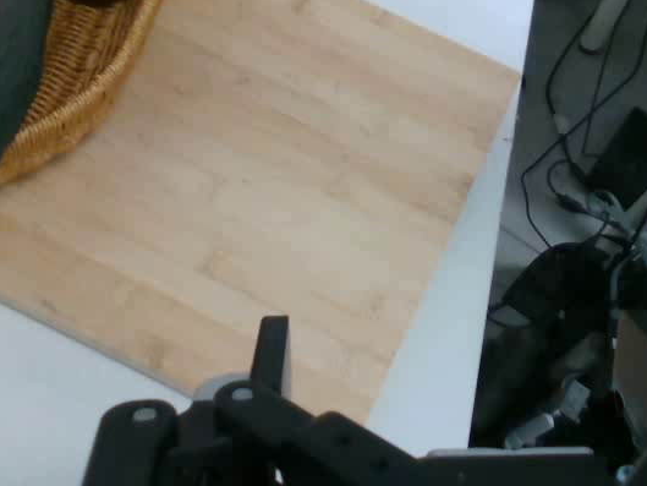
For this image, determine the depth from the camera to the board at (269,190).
52.6 cm.
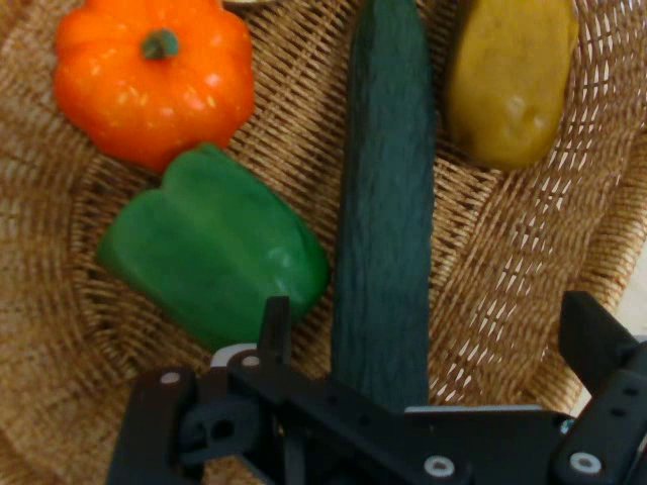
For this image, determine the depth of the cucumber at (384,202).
23.1 cm.
